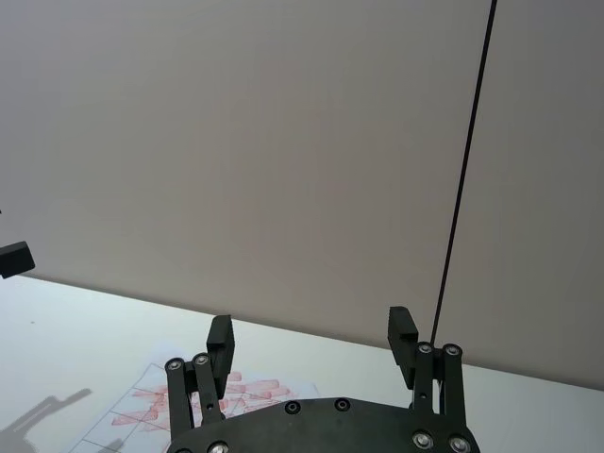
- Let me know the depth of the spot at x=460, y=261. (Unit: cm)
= 39.7
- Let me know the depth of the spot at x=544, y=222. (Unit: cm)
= 35.7
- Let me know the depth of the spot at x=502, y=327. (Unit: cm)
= 41.1
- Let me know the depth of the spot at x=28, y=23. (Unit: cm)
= 44.2
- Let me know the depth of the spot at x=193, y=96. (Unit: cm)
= 41.5
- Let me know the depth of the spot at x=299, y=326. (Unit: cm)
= 49.0
